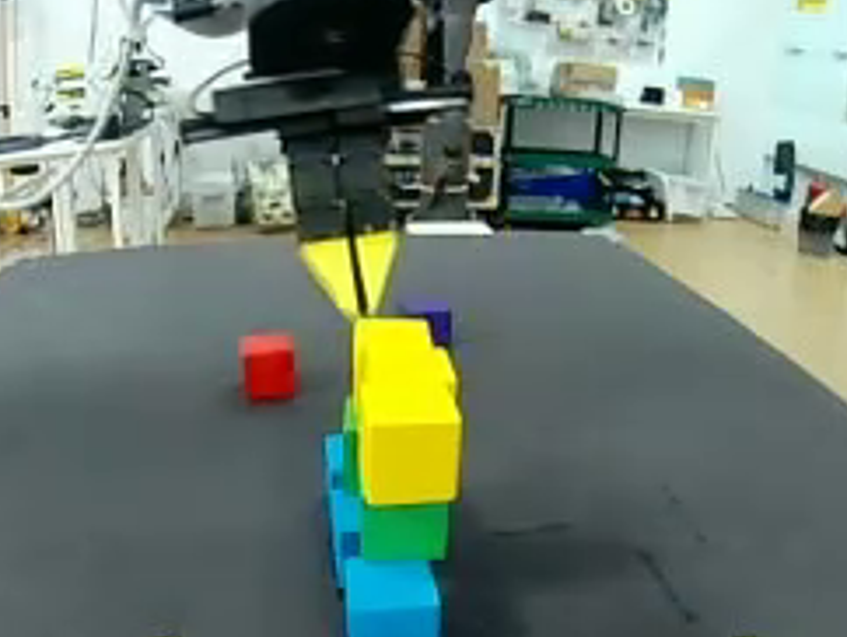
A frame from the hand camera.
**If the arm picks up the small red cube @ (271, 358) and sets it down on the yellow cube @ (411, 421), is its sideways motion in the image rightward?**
Yes

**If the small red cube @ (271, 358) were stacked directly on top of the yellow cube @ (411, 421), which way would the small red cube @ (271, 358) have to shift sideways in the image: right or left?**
Right

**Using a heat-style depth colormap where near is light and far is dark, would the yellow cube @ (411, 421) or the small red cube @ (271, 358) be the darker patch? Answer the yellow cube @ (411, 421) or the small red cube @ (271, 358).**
The small red cube

